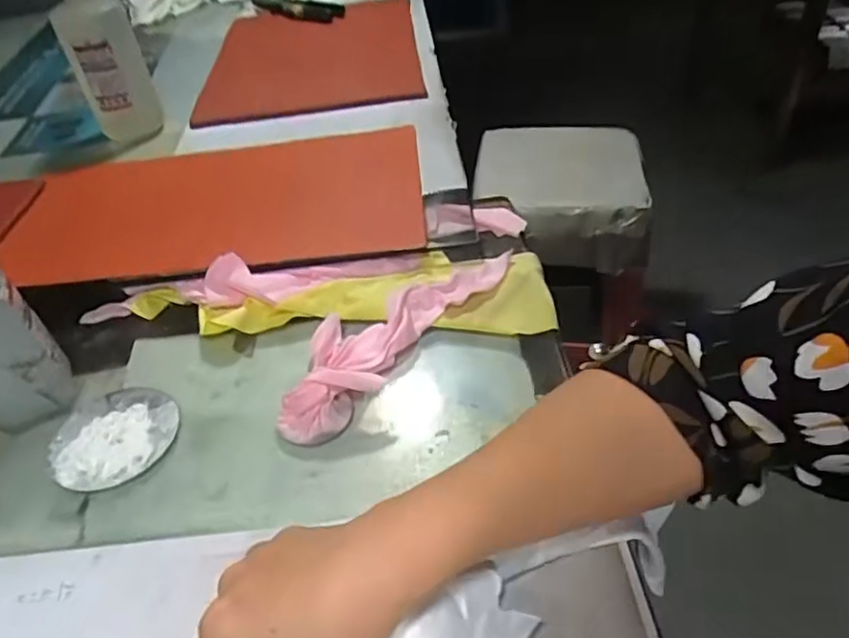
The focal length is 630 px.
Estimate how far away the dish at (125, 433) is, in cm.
42.9
